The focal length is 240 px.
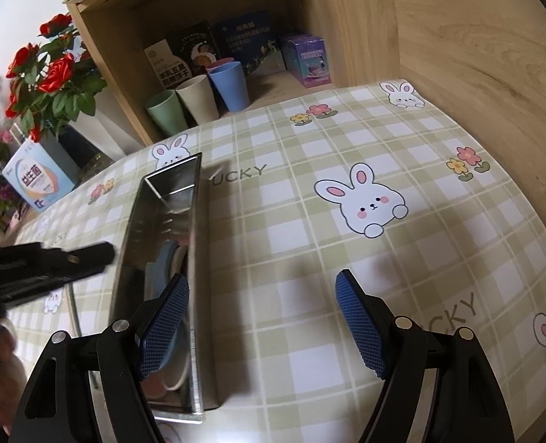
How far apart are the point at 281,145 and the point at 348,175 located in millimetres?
110

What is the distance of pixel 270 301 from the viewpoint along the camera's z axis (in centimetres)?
19.0

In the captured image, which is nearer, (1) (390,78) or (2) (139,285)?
(2) (139,285)

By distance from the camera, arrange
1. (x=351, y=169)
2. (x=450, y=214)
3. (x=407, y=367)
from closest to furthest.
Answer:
(x=407, y=367)
(x=450, y=214)
(x=351, y=169)

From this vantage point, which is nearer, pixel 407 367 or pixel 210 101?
pixel 407 367

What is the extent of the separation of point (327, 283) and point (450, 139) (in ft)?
0.905

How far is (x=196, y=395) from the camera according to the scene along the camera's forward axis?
0.379 ft

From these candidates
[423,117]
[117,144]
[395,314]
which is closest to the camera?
[395,314]

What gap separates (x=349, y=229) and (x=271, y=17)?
628 millimetres

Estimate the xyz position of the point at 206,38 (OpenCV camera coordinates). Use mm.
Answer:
(-153, -444, 434)

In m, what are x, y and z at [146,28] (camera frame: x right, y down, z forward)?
(-0.350, -0.551, 0.434)

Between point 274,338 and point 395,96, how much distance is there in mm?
425

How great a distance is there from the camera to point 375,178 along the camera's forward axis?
0.799ft

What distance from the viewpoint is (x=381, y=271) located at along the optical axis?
0.595ft

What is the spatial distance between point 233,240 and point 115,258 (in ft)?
0.391

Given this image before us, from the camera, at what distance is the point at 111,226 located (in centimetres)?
30.9

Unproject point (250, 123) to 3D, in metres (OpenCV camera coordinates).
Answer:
(-0.037, -0.167, 0.381)

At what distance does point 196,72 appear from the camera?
494mm

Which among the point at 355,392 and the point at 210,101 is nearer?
the point at 355,392

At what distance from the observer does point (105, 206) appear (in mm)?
351

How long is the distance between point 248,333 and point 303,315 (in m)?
0.046

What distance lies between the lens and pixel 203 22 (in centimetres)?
40.3

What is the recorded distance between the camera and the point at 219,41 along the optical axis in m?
0.492
